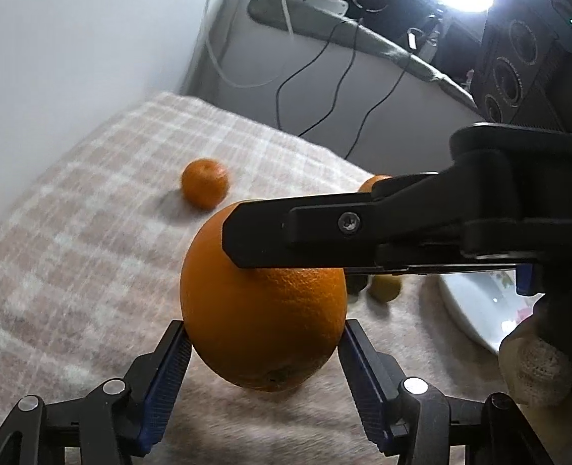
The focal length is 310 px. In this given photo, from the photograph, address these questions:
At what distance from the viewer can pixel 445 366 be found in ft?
0.71

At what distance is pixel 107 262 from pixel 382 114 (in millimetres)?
634

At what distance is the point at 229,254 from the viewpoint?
8.7 cm

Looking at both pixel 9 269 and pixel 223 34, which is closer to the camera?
pixel 9 269

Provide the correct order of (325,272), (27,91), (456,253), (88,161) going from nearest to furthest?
(456,253)
(325,272)
(27,91)
(88,161)

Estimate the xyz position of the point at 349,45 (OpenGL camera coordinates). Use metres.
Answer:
(0.136, 0.382, -0.543)

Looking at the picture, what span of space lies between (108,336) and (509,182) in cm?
17.0

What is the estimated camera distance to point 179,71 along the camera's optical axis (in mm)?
478

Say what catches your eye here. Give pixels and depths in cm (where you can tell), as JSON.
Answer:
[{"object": "large orange", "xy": [263, 313], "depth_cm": 9.0}, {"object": "white bowl", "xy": [472, 309]}, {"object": "checked cloth", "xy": [44, 263], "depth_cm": 14.5}]

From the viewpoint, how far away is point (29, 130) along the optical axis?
6.75 inches

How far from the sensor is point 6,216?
15.2cm

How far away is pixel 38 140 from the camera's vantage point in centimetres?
18.9

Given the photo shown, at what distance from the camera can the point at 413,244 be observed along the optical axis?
64 millimetres

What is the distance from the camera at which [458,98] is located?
592mm

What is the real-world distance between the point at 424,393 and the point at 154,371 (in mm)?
76

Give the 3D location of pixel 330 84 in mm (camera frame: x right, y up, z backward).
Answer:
(96, 309, -595)

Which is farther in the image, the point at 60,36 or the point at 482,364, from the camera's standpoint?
the point at 482,364

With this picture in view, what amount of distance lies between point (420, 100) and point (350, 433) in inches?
26.32
